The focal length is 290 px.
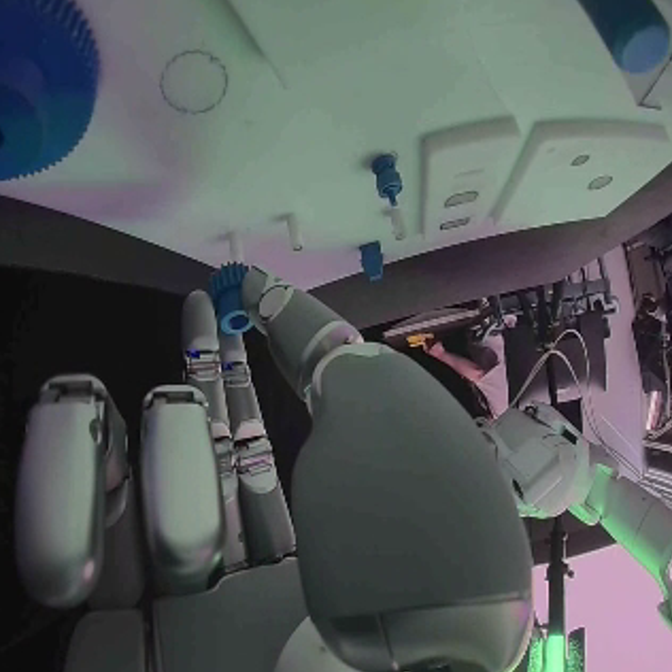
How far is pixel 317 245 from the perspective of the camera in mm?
234

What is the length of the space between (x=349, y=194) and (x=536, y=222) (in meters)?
0.198

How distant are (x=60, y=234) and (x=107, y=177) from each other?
0.063 m

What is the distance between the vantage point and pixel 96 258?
150 mm

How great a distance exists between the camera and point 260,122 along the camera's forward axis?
10.5cm

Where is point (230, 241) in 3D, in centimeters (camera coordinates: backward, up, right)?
(-18.0, 5.2, -6.8)

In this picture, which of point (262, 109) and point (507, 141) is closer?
point (262, 109)

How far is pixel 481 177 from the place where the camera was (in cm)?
16.1

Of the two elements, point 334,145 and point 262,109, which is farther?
point 334,145

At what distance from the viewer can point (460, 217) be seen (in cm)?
21.2

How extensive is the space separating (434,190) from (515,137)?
0.181 ft

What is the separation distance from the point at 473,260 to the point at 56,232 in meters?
0.409

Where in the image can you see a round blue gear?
(1, 77)

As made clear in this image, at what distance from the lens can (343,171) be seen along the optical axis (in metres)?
0.151

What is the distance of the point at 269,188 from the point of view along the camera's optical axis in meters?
0.148

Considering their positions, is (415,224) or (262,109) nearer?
(262,109)

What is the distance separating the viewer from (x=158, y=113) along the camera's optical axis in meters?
0.082

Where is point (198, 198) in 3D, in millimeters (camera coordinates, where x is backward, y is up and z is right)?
(-135, 60, -69)
